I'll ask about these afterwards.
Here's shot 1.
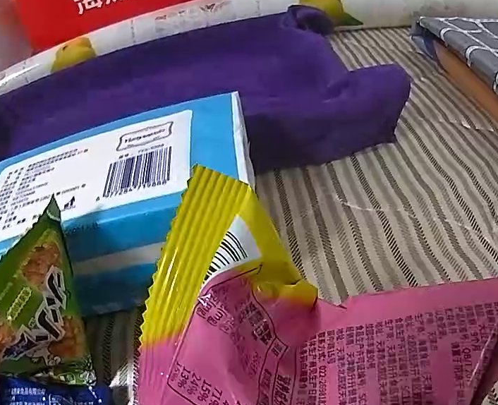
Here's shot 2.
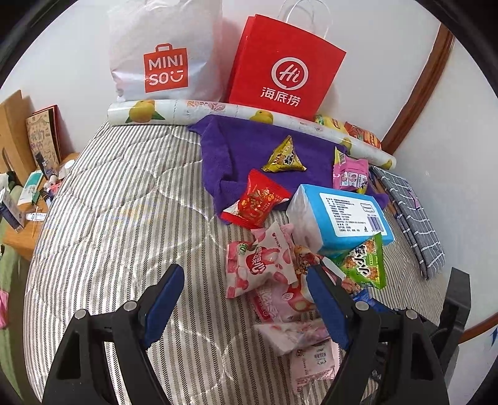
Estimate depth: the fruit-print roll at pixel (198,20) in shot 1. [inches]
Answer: 15.8 inches.
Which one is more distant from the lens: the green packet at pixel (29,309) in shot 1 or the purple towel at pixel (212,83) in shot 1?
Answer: The purple towel.
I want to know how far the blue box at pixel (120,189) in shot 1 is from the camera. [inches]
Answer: 7.0 inches.
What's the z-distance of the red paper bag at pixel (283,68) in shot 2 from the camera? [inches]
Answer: 12.5 inches.
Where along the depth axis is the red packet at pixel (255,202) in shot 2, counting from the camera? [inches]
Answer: 8.3 inches.
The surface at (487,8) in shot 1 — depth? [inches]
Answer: 15.8 inches.
